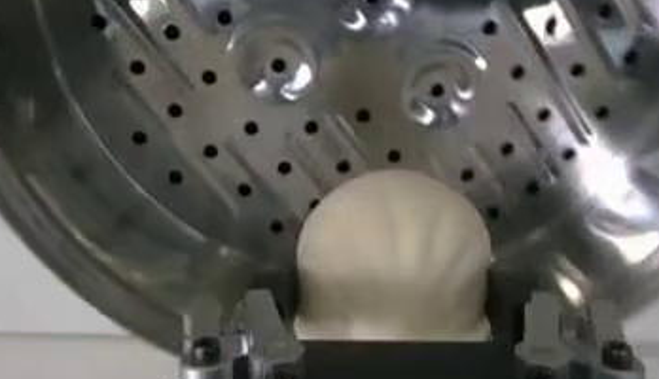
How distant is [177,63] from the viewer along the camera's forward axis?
27.6cm

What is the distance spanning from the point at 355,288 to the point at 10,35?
6.50 inches

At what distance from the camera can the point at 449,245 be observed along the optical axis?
22.8cm

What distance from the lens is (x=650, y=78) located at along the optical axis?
26.8 cm

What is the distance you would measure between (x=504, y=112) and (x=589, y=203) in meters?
0.060

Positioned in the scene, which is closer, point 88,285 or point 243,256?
point 88,285

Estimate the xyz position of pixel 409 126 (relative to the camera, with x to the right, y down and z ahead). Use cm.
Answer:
(3.7, -3.0, 28.4)

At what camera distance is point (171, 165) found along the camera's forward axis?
29.8cm

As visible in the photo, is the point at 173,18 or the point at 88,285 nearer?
the point at 88,285

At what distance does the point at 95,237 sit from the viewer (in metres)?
0.247

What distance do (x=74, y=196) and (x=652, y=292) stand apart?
0.232m

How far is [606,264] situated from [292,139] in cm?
14.8

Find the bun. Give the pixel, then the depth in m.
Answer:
(389,254), 0.227 m

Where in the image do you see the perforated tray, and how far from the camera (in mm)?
(374, 12), 263 mm

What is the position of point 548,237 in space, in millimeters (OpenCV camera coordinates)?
(106, 23, 297)

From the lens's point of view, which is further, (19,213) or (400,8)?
(400,8)

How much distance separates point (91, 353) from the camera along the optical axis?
50.3 centimetres

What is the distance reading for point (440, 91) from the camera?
0.277m

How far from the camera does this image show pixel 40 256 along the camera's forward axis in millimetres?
231
